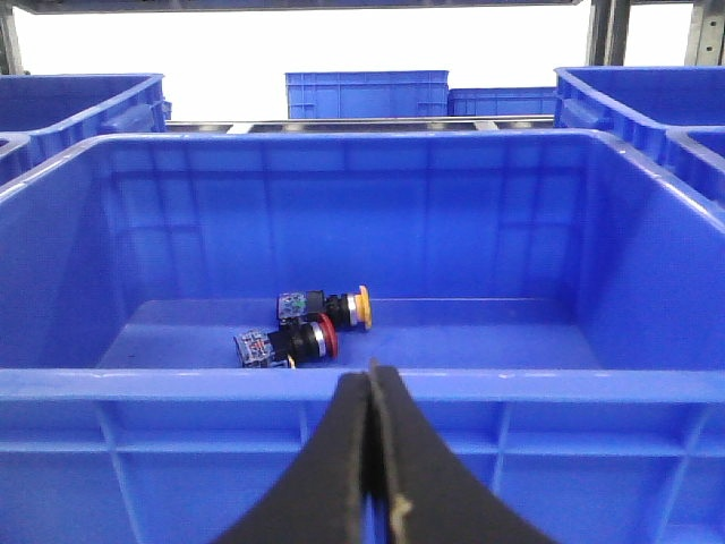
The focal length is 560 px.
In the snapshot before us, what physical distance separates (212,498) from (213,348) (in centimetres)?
26.6

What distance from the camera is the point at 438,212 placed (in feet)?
1.61

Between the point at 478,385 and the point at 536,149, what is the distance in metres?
0.33

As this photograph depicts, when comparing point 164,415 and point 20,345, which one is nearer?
point 164,415

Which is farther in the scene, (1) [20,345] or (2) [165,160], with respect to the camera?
(2) [165,160]

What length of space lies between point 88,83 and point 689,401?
809 mm

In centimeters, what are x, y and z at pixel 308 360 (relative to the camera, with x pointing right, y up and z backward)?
(-4.1, -8.3, -45.6)

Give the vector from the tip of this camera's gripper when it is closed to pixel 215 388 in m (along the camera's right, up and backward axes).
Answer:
(-0.051, -0.011, -0.069)

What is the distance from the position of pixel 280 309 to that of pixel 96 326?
147 mm

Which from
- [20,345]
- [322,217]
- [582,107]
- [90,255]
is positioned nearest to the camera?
[20,345]

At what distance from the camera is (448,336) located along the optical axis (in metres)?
0.48

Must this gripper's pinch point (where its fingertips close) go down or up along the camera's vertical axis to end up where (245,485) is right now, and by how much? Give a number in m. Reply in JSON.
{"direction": "down", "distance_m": 0.054}

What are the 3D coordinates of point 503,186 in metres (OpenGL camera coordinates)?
(0.124, 0.062, -0.480)

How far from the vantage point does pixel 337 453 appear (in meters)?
0.08

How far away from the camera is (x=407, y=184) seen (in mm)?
480

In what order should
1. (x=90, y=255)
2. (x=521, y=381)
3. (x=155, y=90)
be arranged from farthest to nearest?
(x=155, y=90), (x=90, y=255), (x=521, y=381)

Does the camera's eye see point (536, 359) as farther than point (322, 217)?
No

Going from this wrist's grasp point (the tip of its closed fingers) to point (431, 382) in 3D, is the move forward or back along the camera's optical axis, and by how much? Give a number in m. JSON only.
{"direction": "forward", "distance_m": 0.070}

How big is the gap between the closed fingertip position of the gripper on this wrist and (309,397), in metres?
0.07

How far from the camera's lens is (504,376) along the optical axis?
189mm

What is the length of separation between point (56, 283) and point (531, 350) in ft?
1.21

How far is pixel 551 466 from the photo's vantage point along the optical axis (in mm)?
205

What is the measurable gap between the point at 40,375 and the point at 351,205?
1.070 feet

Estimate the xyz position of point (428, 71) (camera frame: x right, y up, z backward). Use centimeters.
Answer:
(18.4, 49.3, -147.5)

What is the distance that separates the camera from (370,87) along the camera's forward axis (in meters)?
1.49

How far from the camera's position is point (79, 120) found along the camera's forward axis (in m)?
0.54

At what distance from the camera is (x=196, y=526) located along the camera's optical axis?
0.22 m
